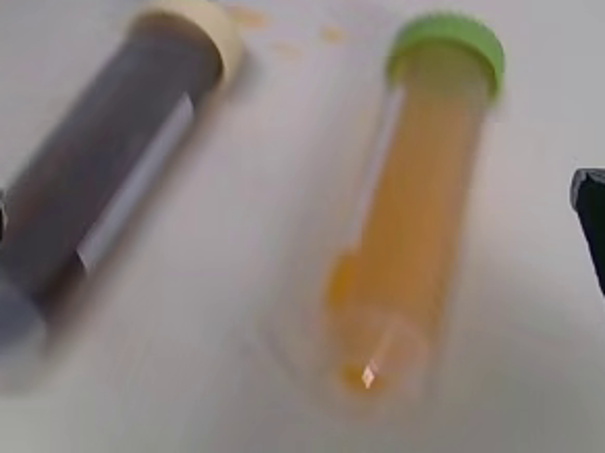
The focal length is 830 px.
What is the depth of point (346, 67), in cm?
26.5
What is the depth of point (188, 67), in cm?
22.8
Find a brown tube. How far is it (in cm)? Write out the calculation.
Pixel: (109, 177)
Edges: (46, 136), (138, 205)
Apparent size = sqrt((138 - 46)^2 + (205 - 136)^2) = 115 px
Actual size: about 3.0 cm
Distance from the camera = focal length * actual size / apparent size = 830 * 3.0 / 115 = 21.7 cm
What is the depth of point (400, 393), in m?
0.19
